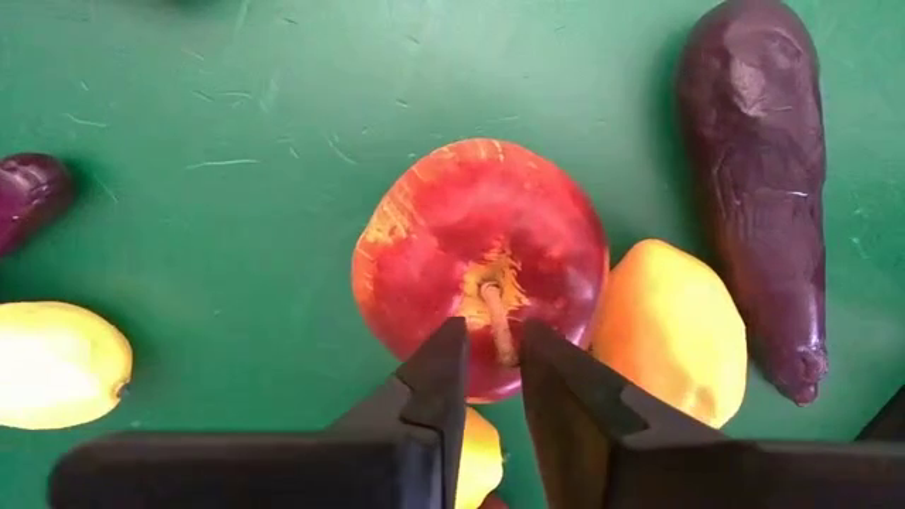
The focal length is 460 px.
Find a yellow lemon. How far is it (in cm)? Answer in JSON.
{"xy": [64, 348], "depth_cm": 17.9}
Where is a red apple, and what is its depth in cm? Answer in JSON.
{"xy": [482, 249], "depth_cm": 10.9}
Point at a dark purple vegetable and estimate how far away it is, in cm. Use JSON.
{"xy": [750, 89], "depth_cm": 14.0}
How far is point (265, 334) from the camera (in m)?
0.21
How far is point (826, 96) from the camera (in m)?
0.17
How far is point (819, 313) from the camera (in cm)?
16.1
